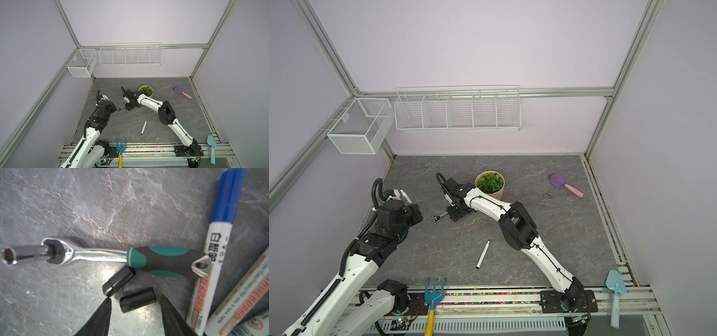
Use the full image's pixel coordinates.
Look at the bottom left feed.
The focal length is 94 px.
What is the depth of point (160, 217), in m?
0.09
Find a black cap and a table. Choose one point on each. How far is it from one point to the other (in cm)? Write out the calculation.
Black cap: at (138, 299), depth ~ 9.1 cm
Table: at (58, 204), depth ~ 10.0 cm
Offset across the image ~ 12.4 cm
Depth offset = 10.0 - 9.1 = 0.9 cm
Total distance = sqrt(offset across the image**2 + depth offset**2) = sqrt(12.4**2 + 0.9**2) = 12.4 cm
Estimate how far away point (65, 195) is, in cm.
9.7
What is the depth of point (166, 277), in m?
0.09
